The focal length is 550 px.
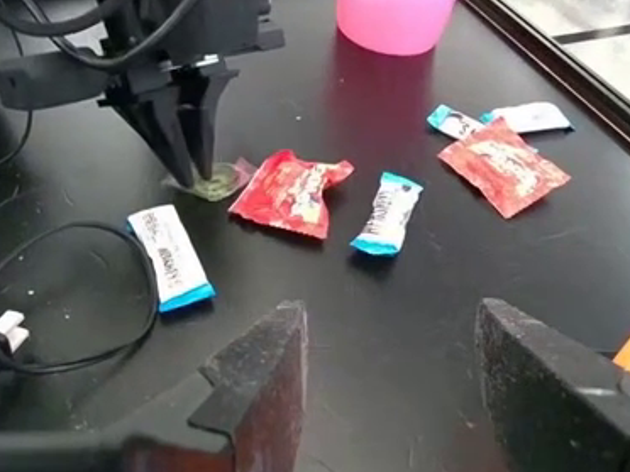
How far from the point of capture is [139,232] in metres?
0.363

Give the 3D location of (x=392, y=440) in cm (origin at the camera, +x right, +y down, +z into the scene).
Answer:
(4.3, 11.2, 30.1)

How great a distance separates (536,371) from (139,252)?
321mm

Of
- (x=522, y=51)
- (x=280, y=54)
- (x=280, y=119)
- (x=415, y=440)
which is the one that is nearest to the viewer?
(x=415, y=440)

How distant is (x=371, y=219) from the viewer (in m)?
0.394

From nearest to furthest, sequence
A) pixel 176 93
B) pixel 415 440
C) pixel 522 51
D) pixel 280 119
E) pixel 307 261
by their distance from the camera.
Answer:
1. pixel 415 440
2. pixel 176 93
3. pixel 307 261
4. pixel 280 119
5. pixel 522 51

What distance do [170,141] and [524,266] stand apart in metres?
0.263

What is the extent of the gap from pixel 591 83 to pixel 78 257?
50.6cm

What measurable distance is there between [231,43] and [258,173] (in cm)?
11.3

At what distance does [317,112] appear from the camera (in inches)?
19.24

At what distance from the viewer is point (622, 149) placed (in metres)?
0.507

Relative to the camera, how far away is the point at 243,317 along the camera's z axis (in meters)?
0.343

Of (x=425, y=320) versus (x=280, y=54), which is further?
(x=280, y=54)

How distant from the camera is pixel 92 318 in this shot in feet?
1.089

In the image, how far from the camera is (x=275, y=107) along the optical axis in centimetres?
48.7

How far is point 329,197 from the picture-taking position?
42.1 centimetres

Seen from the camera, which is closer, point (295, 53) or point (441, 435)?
point (441, 435)

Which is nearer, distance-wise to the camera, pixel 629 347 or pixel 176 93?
pixel 629 347

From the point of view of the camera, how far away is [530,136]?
50.2cm

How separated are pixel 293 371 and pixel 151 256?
0.923ft

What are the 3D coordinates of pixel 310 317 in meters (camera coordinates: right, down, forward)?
(-0.002, 0.051, 0.348)

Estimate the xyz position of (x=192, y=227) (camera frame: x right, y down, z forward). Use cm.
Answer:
(-8.4, -0.6, 38.5)
